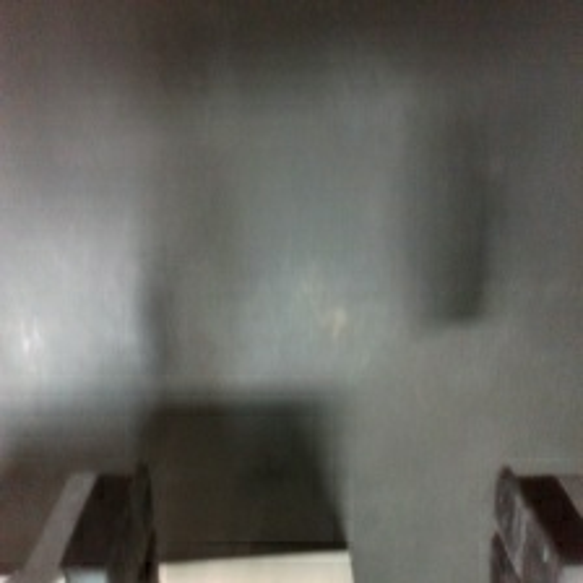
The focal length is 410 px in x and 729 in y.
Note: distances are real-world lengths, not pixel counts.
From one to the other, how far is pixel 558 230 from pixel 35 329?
0.11 m

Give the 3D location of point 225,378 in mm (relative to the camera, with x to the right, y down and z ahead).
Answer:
(-17, 12, 96)

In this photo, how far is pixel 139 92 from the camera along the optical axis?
0.246 feet

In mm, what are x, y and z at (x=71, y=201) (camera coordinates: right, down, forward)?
(-43, -9, 80)

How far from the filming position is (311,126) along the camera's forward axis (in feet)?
0.26

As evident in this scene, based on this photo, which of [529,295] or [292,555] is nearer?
[529,295]

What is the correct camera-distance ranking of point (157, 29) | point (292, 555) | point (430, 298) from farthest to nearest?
point (292, 555) → point (430, 298) → point (157, 29)

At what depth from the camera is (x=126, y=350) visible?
91 millimetres

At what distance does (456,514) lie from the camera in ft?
0.38

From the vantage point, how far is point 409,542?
11.9 centimetres

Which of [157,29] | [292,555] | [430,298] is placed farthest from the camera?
[292,555]

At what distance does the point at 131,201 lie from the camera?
3.18 inches

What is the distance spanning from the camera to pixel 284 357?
9.6 centimetres

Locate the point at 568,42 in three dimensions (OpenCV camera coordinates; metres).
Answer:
(0.052, -0.026, 0.079)

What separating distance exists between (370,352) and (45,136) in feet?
0.24

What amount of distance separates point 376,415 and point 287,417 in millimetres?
22

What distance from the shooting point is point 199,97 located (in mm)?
76

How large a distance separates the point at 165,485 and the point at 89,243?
0.137ft

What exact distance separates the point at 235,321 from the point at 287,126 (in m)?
0.03

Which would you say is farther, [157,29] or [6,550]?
[6,550]

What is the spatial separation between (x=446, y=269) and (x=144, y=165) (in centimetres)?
6.4

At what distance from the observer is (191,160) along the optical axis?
7.9 cm
